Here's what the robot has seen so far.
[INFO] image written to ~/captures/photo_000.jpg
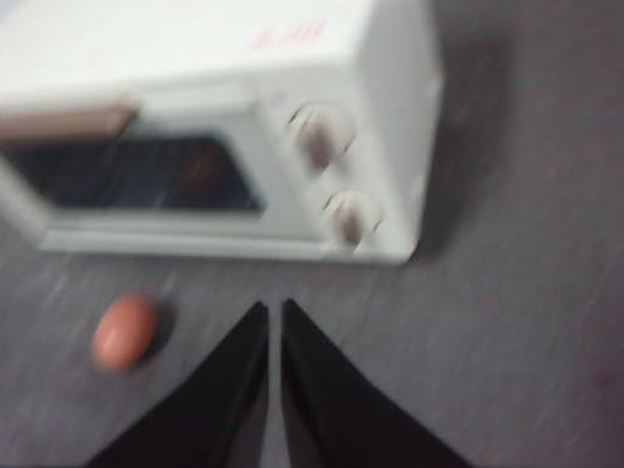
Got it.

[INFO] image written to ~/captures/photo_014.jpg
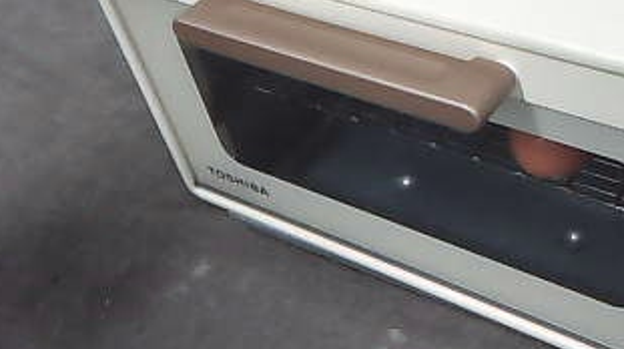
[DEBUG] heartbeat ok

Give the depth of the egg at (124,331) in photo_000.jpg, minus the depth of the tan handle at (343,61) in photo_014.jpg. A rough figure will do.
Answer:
93 mm
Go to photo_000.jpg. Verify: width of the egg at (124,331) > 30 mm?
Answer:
Yes
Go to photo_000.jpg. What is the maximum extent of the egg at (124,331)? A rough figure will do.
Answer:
Around 64 mm
